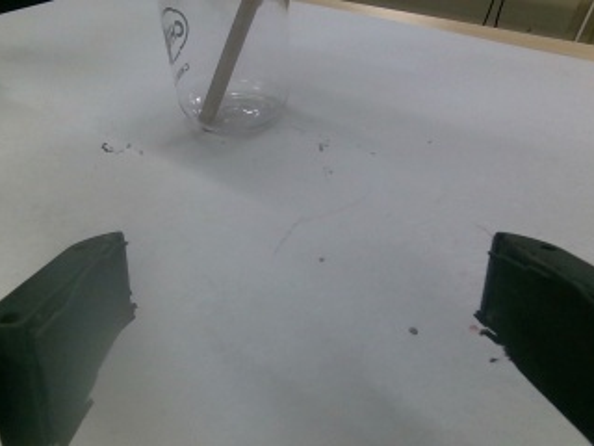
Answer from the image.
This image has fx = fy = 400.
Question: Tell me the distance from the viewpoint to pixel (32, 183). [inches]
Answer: 8.4

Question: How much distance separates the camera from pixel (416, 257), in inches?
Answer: 6.9

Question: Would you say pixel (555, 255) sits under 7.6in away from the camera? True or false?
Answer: true

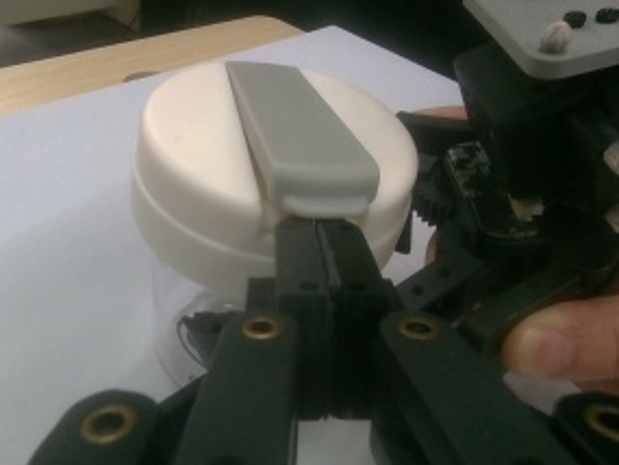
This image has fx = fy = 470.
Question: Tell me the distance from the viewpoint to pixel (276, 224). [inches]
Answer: 3.7

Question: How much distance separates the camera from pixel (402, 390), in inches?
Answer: 2.6

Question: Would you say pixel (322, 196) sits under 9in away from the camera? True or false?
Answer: true

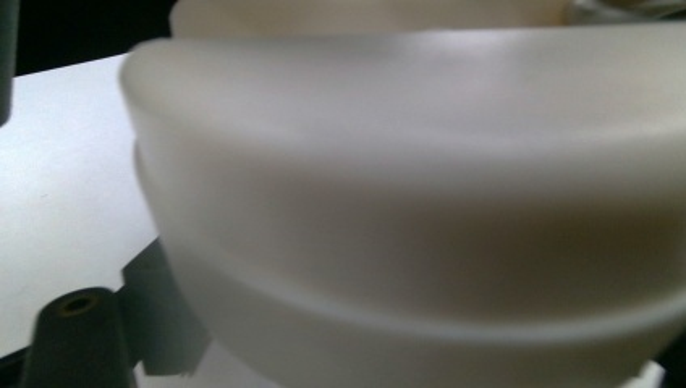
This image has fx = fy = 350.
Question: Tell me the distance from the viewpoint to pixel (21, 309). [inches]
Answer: 5.4

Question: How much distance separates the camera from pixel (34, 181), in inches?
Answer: 7.9

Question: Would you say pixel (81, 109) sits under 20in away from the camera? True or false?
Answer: true

